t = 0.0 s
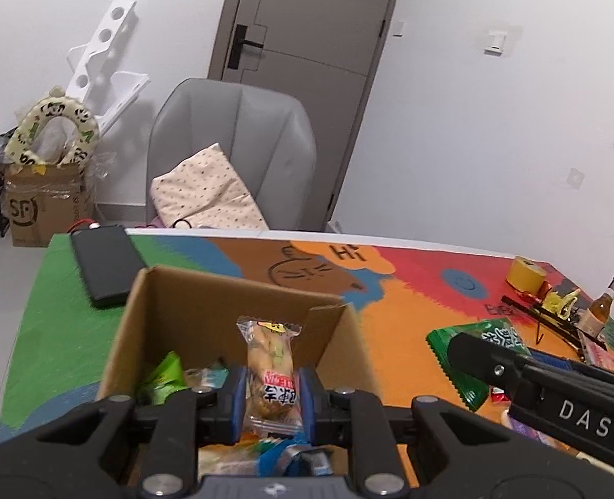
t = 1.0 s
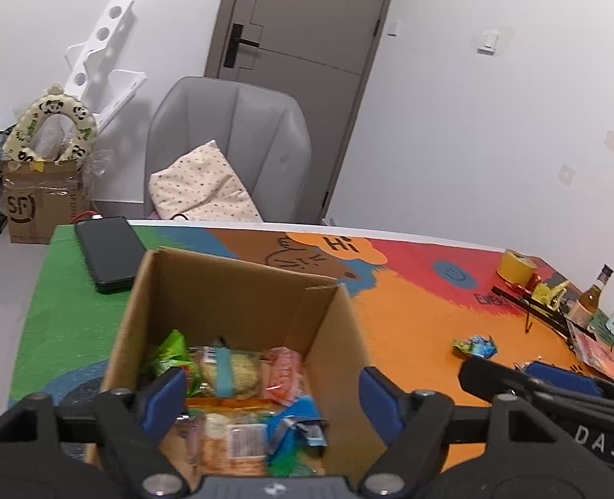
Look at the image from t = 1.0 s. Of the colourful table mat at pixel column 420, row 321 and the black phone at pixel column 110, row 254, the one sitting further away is the colourful table mat.
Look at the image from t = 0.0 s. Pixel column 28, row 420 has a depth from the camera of 0.205 meters.
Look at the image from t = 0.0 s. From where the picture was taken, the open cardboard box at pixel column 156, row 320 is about 0.267 meters away.
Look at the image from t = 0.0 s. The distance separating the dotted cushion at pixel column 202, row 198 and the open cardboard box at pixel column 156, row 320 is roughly 0.761 meters.
